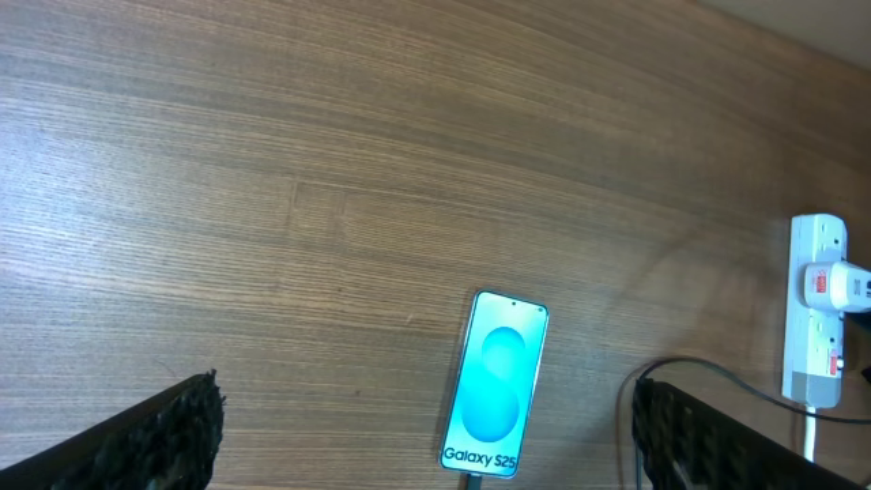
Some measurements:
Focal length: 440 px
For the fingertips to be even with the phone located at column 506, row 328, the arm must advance 0.23 m.
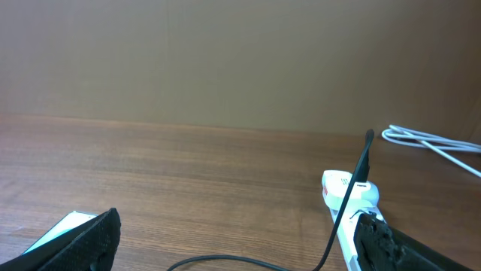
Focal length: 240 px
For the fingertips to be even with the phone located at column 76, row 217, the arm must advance 0.18 m.
